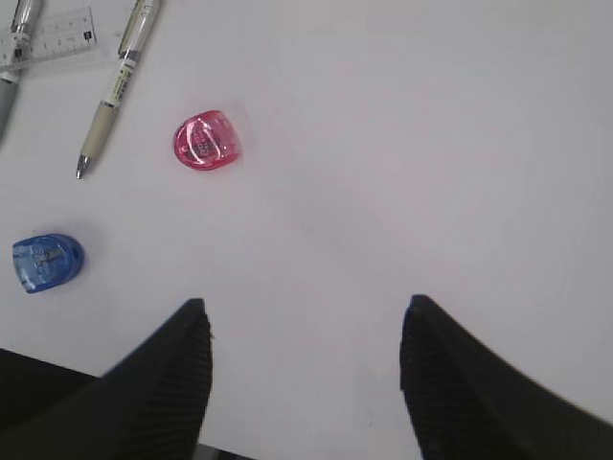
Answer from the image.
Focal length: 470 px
Operator: If a detector's box slid from the blue sharpener located at column 48, row 261 onto the pink pencil sharpener located at column 207, row 144 by mistake, did it slide right or left?
A: right B: left
Robot: A
Operator: Rotate this image 180 degrees: would the pink pencil sharpener located at column 207, row 144 then appear lower than the grey pen located at column 17, row 28?
A: no B: yes
Robot: A
Operator: If columns are counted from the image's left edge, is the blue sharpener located at column 48, row 261's column number minus the pink pencil sharpener located at column 207, row 144's positive or negative?
A: negative B: positive
Robot: A
Operator: Which half of the photo, left or right, would you crop off to get rid of the grey pen located at column 17, row 28?
A: right B: left
Robot: B
Operator: Cropping slivers off the image's lower edge, which object is lost sooner, the blue sharpener located at column 48, row 261 or the grey pen located at column 17, row 28?
A: the blue sharpener B: the grey pen
Robot: A
